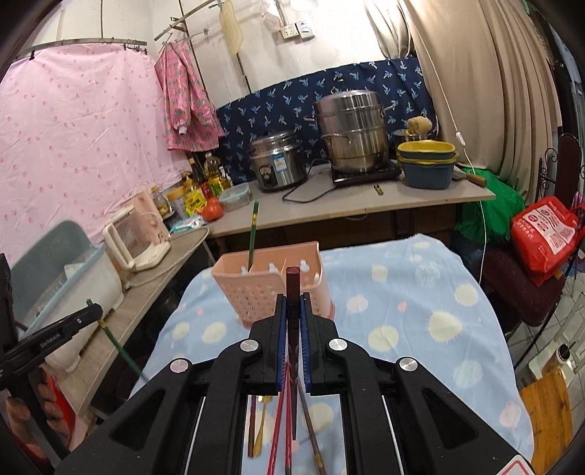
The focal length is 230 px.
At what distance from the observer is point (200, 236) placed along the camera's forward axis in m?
0.78

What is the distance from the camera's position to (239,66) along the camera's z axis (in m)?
1.02

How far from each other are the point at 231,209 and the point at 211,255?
23.3cm

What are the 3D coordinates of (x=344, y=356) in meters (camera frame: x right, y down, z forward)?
(0.016, 0.036, 0.066)

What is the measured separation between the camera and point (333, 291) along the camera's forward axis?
17.98 inches

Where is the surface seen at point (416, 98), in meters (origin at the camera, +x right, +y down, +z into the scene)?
(0.592, -0.715, 0.807)

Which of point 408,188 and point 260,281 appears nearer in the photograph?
point 260,281

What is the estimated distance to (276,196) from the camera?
100.4 centimetres

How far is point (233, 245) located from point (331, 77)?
3.241 feet

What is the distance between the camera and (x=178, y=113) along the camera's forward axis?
3.048 ft

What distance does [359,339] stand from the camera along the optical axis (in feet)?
1.13

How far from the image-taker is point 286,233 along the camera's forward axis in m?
0.91

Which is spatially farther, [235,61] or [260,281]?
[235,61]

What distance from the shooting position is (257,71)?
1.04m

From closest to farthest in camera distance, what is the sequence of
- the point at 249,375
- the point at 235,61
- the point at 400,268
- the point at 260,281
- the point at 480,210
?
the point at 249,375 → the point at 260,281 → the point at 400,268 → the point at 480,210 → the point at 235,61

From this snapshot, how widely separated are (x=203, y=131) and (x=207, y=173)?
29.4 centimetres

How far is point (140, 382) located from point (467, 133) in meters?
1.51
